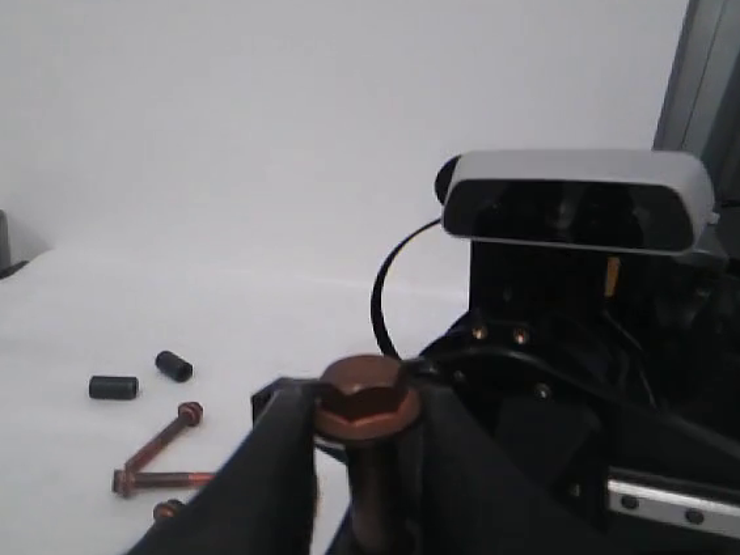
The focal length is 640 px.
<question>Estimate the true distance between the copper bolt at (366, 395) and point (626, 87).</question>
<answer>about 70.8 centimetres</answer>
<question>How far apart are point (439, 156) and point (409, 398) in real space, point to point?</question>
<answer>about 67.7 centimetres</answer>
<question>depth of the copper bolt at (366, 395) relative to point (540, 513), how much more</question>
<answer>about 3.5 centimetres</answer>
<question>What distance separates point (515, 51) from the camera?</question>
<answer>about 71.9 centimetres</answer>
<question>Quick check: how far is point (452, 496) from point (515, 51)?</question>
<answer>about 70.9 centimetres</answer>
<question>For this image, determine the depth of point (452, 496).</question>
<answer>about 8.5 centimetres</answer>
<question>In terms of distance to the camera, which is greater: point (514, 418) or point (409, 398)?</question>
<answer>point (514, 418)</answer>
